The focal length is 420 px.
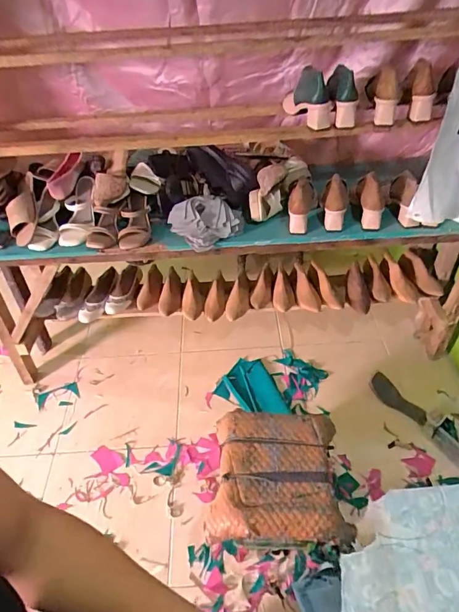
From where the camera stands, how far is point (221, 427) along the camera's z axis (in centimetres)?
117.7

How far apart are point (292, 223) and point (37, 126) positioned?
0.851 meters

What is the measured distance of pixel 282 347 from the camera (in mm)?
1708

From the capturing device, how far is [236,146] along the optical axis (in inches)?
48.99

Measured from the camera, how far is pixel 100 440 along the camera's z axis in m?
1.455

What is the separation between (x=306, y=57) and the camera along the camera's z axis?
1.320 m

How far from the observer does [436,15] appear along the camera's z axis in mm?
1158

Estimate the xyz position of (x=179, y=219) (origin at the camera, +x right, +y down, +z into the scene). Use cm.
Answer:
(-14.2, -24.3, 119.6)

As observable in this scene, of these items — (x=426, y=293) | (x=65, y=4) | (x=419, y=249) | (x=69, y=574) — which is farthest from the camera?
(x=419, y=249)

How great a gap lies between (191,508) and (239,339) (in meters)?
0.685

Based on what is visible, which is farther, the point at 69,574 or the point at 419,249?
the point at 419,249

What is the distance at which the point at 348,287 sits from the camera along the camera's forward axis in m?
1.586

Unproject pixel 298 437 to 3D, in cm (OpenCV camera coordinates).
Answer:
(18.2, 34.7, 112.0)

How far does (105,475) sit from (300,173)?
3.682 feet

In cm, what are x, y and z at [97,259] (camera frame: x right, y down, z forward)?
(-38.1, -13.5, 122.4)

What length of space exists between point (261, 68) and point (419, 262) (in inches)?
35.65

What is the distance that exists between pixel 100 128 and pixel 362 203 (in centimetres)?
86.1

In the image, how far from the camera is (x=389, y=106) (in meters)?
1.117

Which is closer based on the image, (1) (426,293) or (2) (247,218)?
(2) (247,218)

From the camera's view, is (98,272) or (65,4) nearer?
(65,4)

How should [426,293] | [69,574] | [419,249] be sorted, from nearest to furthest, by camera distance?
[69,574] → [426,293] → [419,249]

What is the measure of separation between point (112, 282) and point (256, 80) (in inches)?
34.57

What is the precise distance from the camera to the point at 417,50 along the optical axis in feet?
4.087
